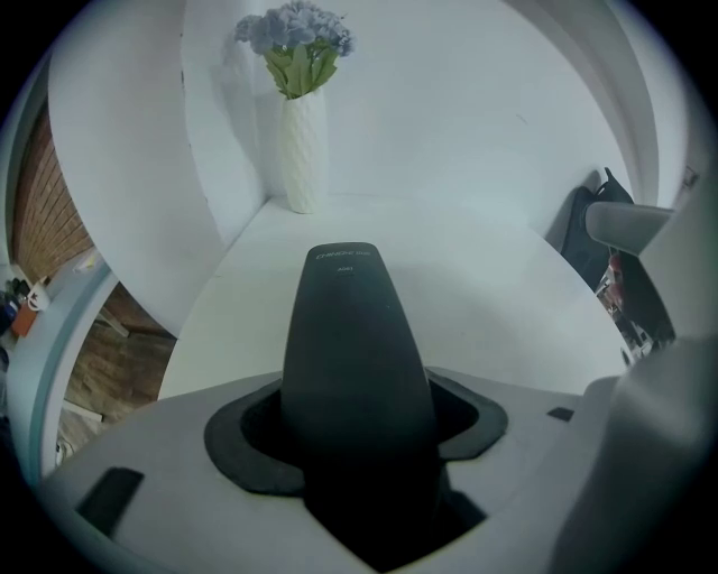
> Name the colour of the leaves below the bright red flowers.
The flowers are greyish blue, not red, and the leaves below them are green.
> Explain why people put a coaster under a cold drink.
A coaster catches the condensation that would otherwise leave a water mark on the furniture.
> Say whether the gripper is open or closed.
It's not possible to tell, because the gripping jaws can't be clearly seen in this view.
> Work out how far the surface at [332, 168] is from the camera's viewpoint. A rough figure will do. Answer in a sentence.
In this image, the depth of the surface at [332, 168] is roughly 305 millimetres.
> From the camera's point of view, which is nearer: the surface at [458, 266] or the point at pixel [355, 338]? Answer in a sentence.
Of the surface at [458, 266] and the point at pixel [355, 338], nearest the camera position is the point at pixel [355, 338].
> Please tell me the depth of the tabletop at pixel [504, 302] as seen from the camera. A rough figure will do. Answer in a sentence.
In this image, the depth of the tabletop at pixel [504, 302] is roughly 181 millimetres.
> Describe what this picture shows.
A fisheye view shows a dark, rounded device in the foreground above a white tabletop, with a textured white vase of flowers near the back wall and parts of a cluttered room at the sides.
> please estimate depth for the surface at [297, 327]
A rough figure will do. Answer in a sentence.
In camera coordinates, the surface at [297, 327] has a depth of 85 millimetres.
